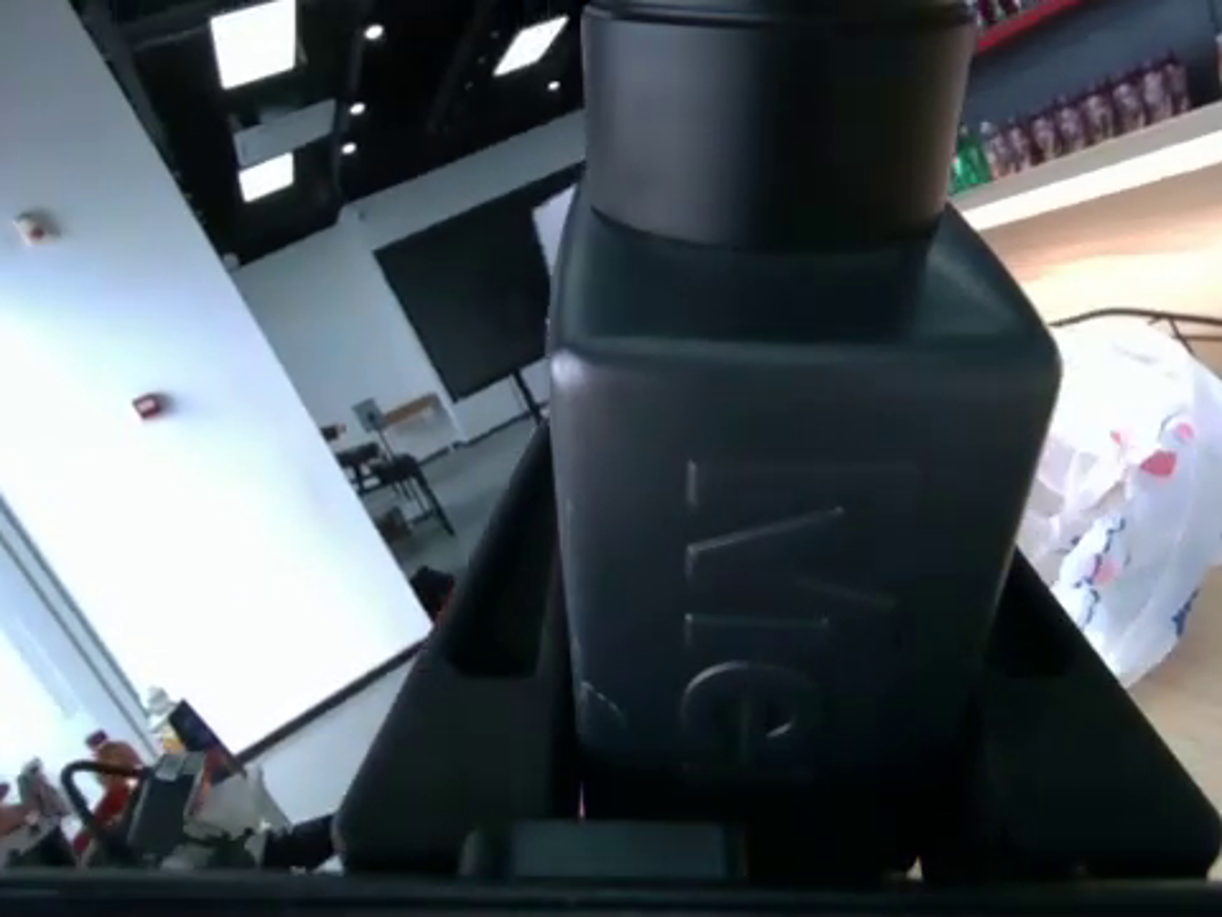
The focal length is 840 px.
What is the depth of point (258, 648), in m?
3.479
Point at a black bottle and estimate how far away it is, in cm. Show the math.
Position in the image: (805, 355)
Edges: (553, 408), (1050, 408)
Span in pixels = 1050 - 553 = 497 px
True span ≈ 3.5 cm
Depth = focal length * true span / span in pixels = 840 * 3.5 / 497 = 5.9 cm
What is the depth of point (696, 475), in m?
0.060
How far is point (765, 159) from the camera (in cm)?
6.2
